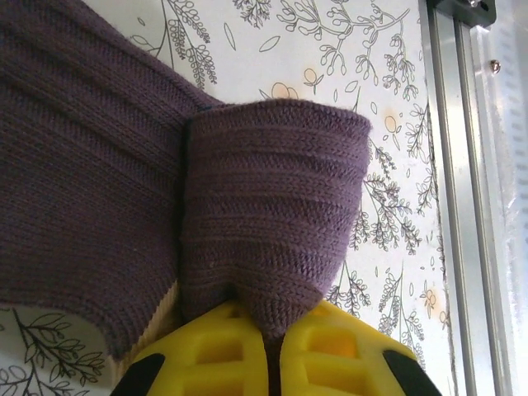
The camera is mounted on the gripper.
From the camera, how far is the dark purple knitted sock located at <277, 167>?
about 74 mm
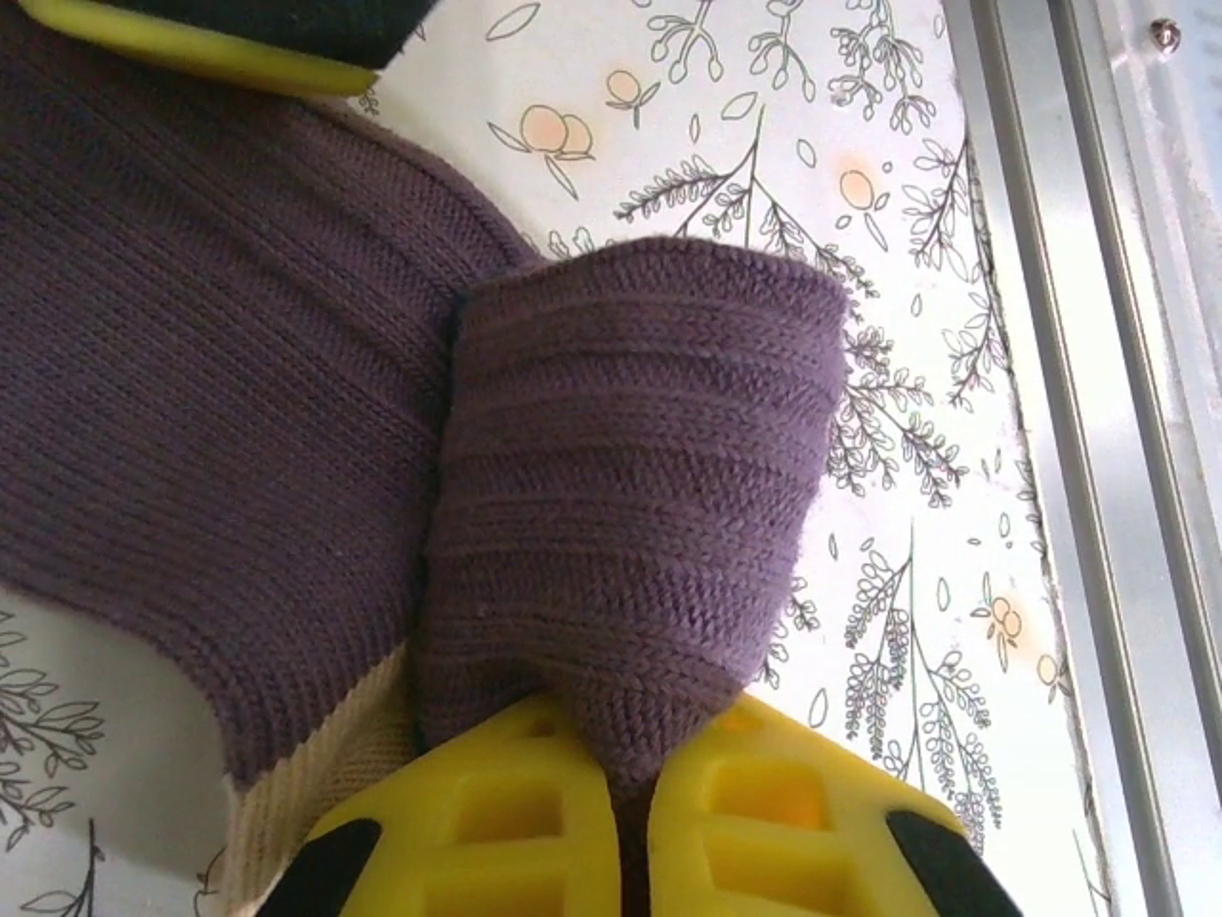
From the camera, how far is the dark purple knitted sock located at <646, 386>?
about 75 mm
